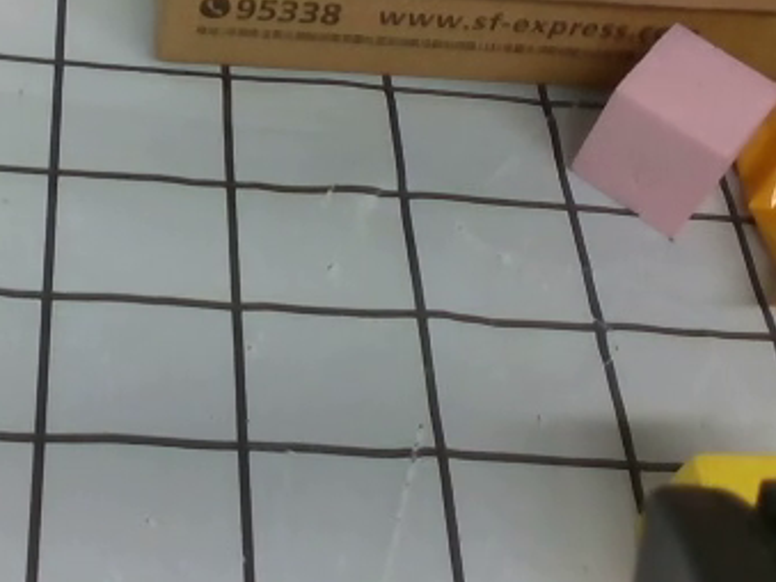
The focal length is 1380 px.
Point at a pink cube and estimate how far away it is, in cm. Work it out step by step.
Position in the image: (674, 127)
Edge pixels: (618, 200), (727, 56)
Span in the image = sqrt((727 - 618)^2 + (200 - 56)^2) = 181 px
True span ≈ 4.8 cm
Depth = focal length * true span / span in the image = 1380 * 4.8 / 181 = 36.6 cm
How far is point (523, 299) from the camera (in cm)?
36.8
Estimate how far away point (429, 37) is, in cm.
39.5
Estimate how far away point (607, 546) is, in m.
0.328
